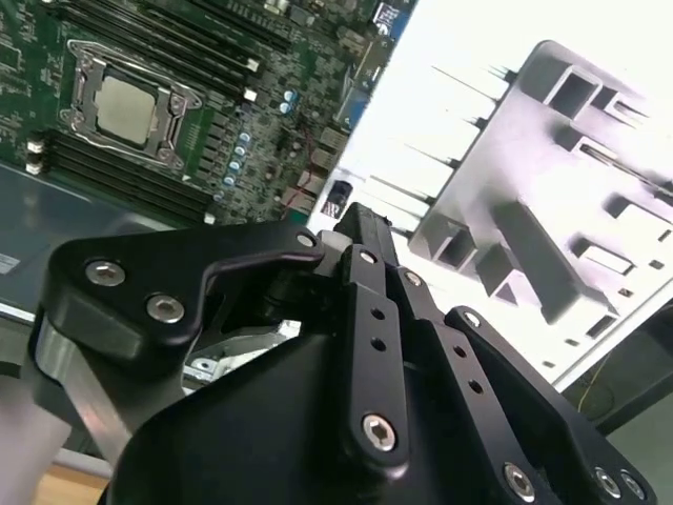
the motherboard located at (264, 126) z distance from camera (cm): 33
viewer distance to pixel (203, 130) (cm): 34
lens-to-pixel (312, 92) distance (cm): 32
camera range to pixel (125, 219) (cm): 37
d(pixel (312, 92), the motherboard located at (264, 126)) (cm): 5
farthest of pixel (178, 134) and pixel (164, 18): pixel (178, 134)
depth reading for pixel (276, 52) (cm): 30
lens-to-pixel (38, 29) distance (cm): 30
